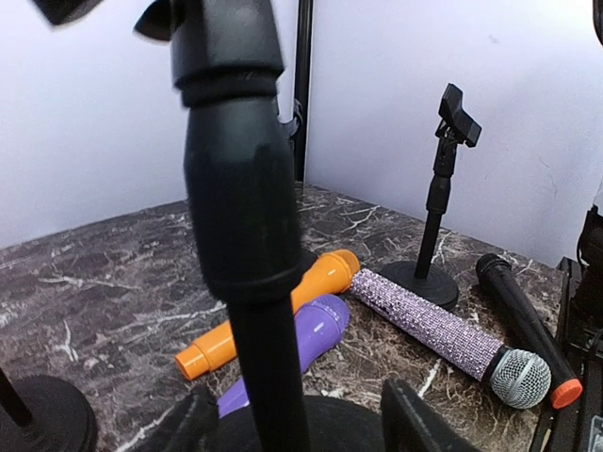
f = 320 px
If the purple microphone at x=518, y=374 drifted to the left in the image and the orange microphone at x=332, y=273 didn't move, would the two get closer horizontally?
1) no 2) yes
2
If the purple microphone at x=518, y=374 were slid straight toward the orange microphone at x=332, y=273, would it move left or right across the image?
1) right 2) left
2
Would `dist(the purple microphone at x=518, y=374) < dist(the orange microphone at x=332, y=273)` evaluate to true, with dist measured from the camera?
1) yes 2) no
1
